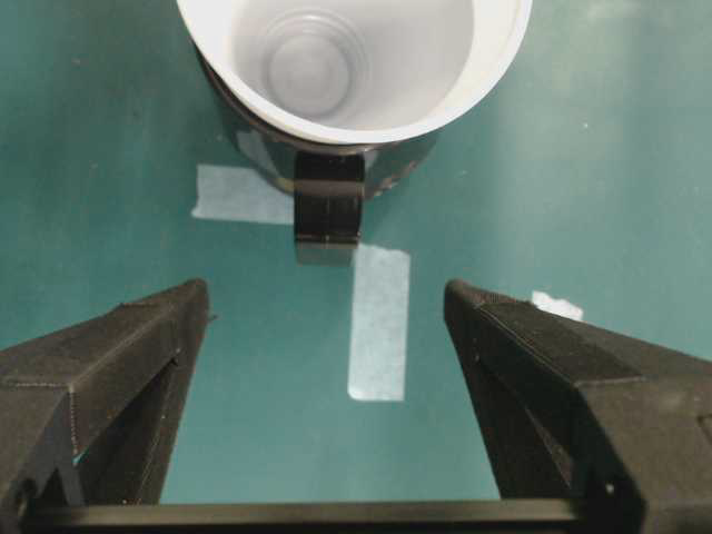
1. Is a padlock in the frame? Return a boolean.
False
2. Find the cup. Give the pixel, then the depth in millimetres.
(350,67), 228 millimetres
